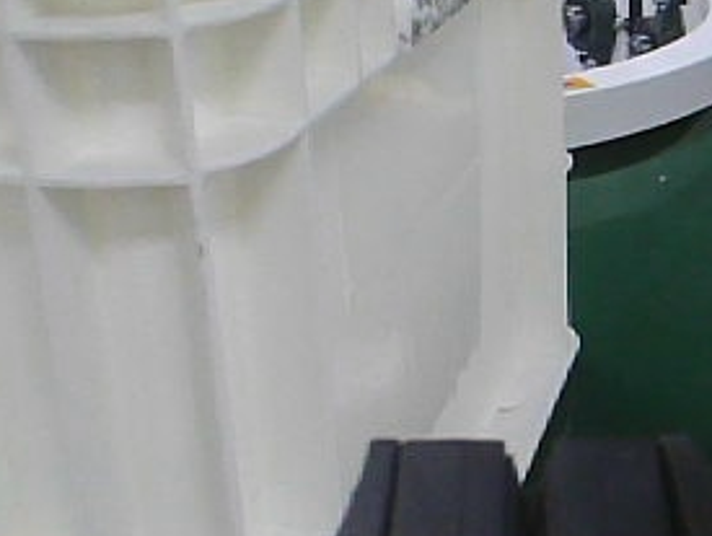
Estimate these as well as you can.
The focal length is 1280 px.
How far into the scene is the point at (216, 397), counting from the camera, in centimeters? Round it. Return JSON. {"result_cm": 25}
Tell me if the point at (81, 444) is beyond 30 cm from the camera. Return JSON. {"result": false}
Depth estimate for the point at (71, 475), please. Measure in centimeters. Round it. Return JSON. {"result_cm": 26}
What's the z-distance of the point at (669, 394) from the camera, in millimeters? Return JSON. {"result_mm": 474}
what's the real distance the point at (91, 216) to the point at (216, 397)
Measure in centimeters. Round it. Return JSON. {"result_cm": 4}
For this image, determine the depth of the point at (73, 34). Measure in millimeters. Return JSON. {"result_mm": 211}
